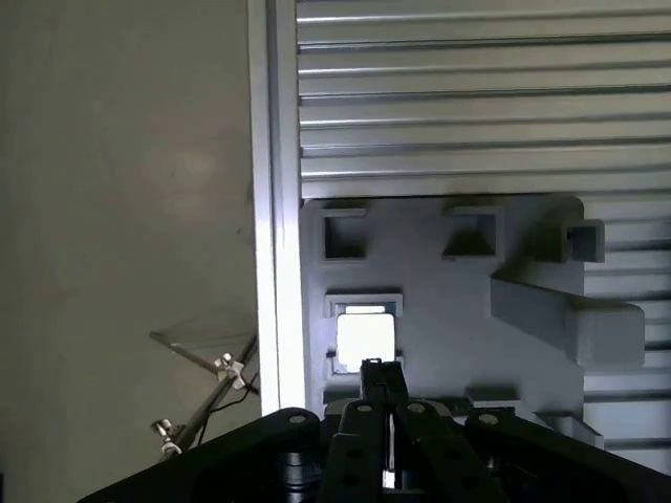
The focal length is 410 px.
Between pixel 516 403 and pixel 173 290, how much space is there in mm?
1044

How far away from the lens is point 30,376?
1.177 metres

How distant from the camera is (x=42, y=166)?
1.164m

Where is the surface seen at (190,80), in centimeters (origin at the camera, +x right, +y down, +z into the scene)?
(-40.6, -49.4, 115.0)

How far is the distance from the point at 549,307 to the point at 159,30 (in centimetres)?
129.1

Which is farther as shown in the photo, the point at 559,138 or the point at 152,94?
the point at 152,94

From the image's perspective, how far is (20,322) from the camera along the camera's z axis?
1.174 metres

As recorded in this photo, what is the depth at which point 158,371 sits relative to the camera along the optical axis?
3.823 ft

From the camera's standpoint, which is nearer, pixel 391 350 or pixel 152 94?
pixel 391 350

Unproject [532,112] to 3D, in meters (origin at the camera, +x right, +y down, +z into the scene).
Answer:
(0.151, -0.110, 0.313)

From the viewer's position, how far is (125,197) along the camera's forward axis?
116.0 cm

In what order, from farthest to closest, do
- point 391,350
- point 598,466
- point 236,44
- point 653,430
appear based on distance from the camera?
point 236,44, point 653,430, point 391,350, point 598,466

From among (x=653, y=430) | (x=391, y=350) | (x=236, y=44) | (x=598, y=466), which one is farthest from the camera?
(x=236, y=44)

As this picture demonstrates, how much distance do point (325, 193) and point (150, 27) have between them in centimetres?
114.3

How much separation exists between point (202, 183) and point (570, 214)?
1.022 meters

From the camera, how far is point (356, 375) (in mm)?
301

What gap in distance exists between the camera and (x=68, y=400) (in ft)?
3.859

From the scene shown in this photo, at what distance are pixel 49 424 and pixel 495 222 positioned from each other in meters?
1.396

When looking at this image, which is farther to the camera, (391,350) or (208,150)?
(208,150)

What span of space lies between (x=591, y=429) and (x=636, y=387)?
6.7cm

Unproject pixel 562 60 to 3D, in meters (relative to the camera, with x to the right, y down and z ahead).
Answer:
(0.174, -0.150, 0.312)

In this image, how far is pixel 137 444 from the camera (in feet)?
3.855

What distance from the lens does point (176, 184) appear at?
1.156 meters
